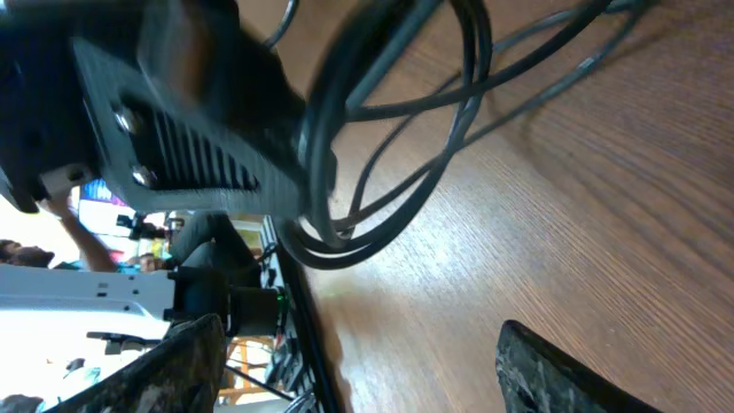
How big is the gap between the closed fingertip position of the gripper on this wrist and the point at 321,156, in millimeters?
53

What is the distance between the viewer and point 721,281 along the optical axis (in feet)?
0.518

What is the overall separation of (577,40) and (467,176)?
11.3cm

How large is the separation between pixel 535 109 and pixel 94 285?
434 mm

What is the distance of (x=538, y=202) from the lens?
0.236 metres

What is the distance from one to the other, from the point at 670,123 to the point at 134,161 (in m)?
0.238

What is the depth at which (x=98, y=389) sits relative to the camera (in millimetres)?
59

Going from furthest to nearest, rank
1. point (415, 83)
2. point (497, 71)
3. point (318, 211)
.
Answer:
1. point (415, 83)
2. point (497, 71)
3. point (318, 211)

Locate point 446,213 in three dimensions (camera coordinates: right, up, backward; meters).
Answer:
(0.068, -0.007, -0.304)

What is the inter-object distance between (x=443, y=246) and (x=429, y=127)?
0.359 ft

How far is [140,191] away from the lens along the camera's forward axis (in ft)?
0.445

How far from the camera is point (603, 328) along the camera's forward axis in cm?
19.3

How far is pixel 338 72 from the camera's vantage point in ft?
0.321

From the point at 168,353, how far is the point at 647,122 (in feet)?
0.757

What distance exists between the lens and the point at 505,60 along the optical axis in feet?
0.905

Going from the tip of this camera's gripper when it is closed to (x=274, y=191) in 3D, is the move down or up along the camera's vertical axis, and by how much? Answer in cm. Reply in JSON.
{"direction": "up", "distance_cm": 3.9}

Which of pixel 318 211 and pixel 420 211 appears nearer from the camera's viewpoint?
pixel 318 211

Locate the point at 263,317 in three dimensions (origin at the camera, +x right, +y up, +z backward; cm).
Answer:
(-12.9, -14.4, -47.7)

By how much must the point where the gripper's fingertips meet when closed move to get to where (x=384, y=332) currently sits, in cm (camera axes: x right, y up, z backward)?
(2.0, -8.5, -25.7)

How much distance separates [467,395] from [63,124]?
0.894 ft

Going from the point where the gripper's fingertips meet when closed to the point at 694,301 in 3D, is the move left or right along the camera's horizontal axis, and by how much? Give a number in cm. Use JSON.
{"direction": "right", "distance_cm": 14.8}

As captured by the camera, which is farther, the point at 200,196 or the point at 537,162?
the point at 537,162

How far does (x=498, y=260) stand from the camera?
255 millimetres

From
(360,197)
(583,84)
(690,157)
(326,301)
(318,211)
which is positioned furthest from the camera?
(326,301)

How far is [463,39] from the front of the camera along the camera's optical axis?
11.80 inches

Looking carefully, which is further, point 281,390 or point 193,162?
point 281,390

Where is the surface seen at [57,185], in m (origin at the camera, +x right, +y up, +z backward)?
(-0.109, 0.007, -0.131)
